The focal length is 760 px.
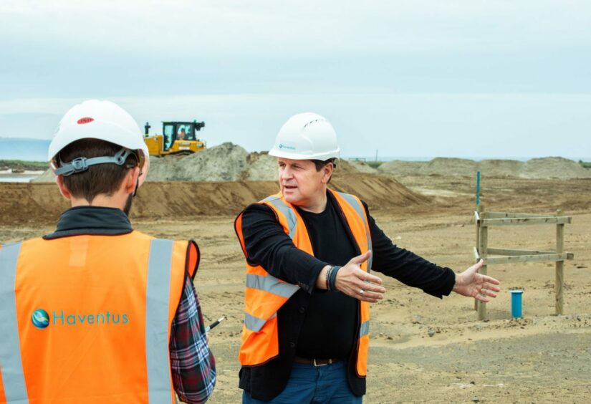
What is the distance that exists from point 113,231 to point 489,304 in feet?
32.4

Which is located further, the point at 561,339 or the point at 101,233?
the point at 561,339

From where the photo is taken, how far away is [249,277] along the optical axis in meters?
3.37

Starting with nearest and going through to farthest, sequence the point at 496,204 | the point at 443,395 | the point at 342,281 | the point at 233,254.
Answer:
the point at 342,281 < the point at 443,395 < the point at 233,254 < the point at 496,204

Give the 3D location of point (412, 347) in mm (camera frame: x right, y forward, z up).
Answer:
(1380, 8891, -1704)

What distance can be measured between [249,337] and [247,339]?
0.02 metres

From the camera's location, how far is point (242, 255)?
16.7m

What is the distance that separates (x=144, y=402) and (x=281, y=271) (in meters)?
1.12

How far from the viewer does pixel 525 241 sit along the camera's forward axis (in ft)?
60.9

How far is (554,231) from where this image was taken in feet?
65.5

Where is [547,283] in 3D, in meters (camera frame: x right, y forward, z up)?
(4.28, 12.86, -1.38)

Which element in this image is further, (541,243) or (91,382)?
(541,243)

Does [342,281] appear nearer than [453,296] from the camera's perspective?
Yes

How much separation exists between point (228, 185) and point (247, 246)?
24.1m

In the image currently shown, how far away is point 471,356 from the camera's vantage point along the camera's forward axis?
8234 mm

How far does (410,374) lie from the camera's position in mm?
7621

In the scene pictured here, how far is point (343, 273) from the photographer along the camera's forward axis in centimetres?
287

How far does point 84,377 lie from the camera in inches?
80.1

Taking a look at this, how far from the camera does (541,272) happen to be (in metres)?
13.9

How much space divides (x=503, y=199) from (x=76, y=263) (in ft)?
101

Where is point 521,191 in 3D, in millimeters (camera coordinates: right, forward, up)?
(10646, 35594, 489)

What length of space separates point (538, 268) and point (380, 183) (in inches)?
660

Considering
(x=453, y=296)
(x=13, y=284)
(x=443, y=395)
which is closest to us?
(x=13, y=284)
